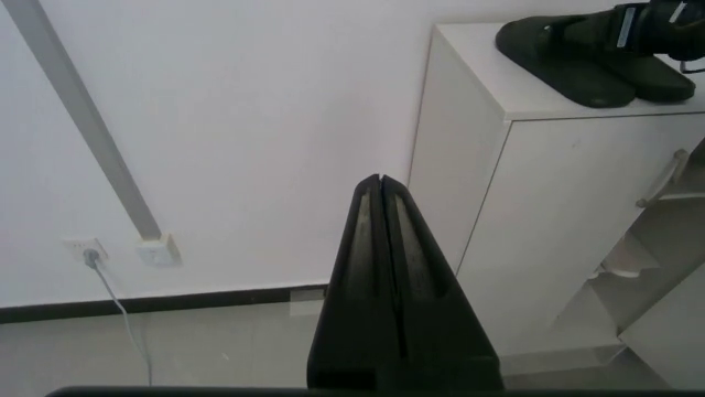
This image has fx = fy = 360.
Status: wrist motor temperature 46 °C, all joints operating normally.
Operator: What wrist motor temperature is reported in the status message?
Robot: The reported wrist motor temperature is 46 °C.
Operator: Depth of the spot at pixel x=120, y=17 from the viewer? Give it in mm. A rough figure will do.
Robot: 541 millimetres.
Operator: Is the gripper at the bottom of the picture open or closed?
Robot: It is closed.
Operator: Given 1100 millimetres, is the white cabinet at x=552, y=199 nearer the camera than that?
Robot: Yes.
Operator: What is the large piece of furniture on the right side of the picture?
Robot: A white cabinet
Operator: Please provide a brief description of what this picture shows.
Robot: The picture shows a black gripper in front of a white wall, with a white cabinet on the right bearing dark objects on top and a cord plugged into the wall on the left.
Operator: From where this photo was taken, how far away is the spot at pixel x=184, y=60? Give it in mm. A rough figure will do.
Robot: 591 millimetres.
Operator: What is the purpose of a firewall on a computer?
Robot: A firewall monitors network traffic and blocks connections that are not permitted.
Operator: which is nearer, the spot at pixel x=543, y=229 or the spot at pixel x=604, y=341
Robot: The spot at pixel x=543, y=229.
